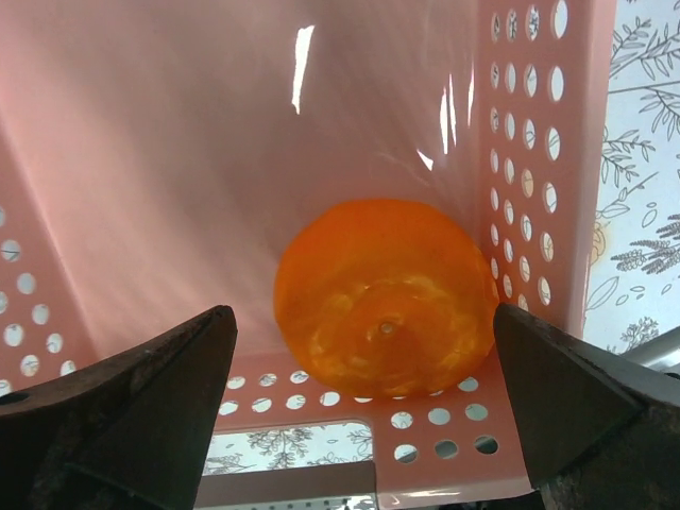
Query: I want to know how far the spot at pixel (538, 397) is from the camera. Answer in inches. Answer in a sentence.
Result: The range from the camera to the spot at pixel (538, 397) is 4.3 inches.
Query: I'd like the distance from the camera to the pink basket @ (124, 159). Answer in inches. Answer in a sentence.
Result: Looking through the camera, the pink basket @ (124, 159) is about 7.6 inches away.
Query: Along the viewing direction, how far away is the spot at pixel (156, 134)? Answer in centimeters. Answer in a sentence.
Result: Seen from the camera, the spot at pixel (156, 134) lies at a depth of 18.9 centimeters.
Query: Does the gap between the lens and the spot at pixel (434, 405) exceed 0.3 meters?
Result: No
